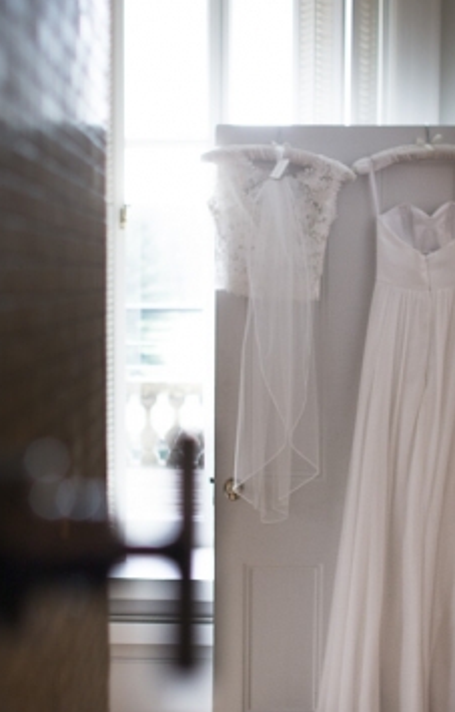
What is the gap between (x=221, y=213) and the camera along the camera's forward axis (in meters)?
2.76

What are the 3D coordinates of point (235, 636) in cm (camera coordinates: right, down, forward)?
(2, 77, 285)

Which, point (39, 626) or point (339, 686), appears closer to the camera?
point (39, 626)

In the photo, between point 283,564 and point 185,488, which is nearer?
point 185,488

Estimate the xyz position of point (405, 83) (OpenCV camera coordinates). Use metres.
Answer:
(0.53, -0.81, 3.21)

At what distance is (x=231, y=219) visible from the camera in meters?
2.75

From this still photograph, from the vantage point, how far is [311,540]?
2.83 meters

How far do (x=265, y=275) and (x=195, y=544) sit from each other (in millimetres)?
2423

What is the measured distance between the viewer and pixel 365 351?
2711 millimetres

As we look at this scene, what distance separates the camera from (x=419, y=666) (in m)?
2.56

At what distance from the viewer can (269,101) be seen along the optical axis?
3.37 m

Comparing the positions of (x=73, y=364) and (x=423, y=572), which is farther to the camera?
(x=423, y=572)

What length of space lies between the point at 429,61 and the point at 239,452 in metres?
1.34

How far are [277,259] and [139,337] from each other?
2.52ft

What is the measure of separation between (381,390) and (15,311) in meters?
2.44

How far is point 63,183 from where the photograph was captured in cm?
30

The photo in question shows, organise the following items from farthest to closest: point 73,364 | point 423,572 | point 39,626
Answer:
1. point 423,572
2. point 73,364
3. point 39,626

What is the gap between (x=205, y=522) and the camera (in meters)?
3.30

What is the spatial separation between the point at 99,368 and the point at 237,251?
2371 millimetres

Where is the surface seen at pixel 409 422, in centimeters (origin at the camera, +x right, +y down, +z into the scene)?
(45, 16, 262)

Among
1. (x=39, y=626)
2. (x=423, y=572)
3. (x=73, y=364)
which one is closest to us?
(x=39, y=626)

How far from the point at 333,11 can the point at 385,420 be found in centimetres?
134

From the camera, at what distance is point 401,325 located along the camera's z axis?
267 cm
